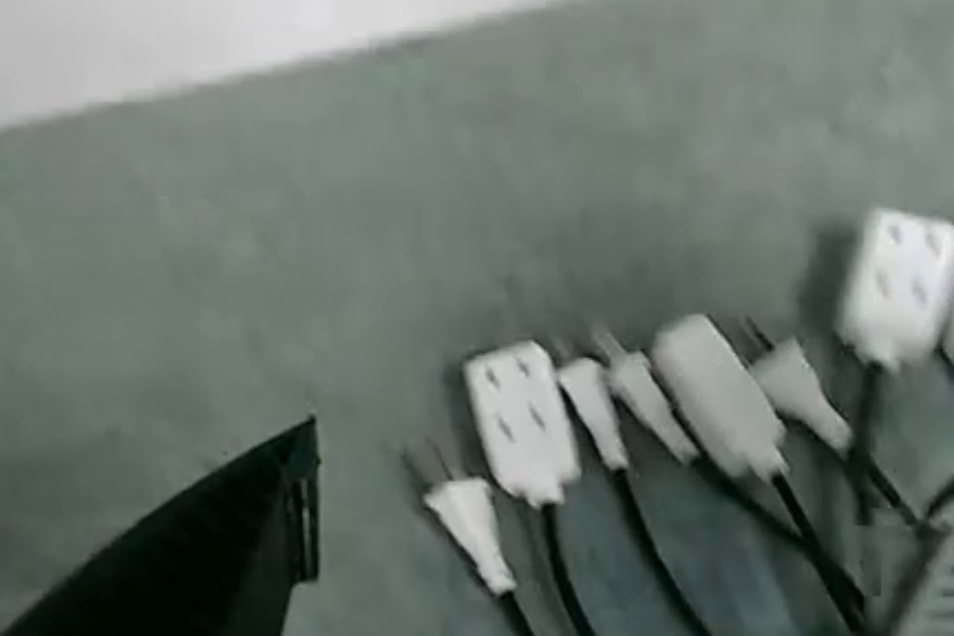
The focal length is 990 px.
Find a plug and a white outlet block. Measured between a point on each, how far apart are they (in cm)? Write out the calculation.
Plug: at (725, 407), depth ≈ 33.2 cm
White outlet block: at (517, 407), depth ≈ 35.2 cm
Offset across the image ≈ 6.6 cm
Depth offset = 35.2 - 33.2 = 2.0 cm
Distance = sqrt(offset across the image^2 + depth offset^2) = sqrt(6.6^2 + 2.0^2) = 6.9 cm
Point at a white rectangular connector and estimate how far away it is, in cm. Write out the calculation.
Location: (895, 303)
Edges: (879, 365), (920, 219)
Apparent size = sqrt((920 - 879)^2 + (365 - 219)^2) = 152 px
True size ≈ 5.6 cm
Depth = focal length * true size / apparent size = 990 * 5.6 / 152 = 36.5 cm
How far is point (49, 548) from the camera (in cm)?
38.9
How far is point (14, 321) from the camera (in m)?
0.445
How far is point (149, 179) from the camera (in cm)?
46.7
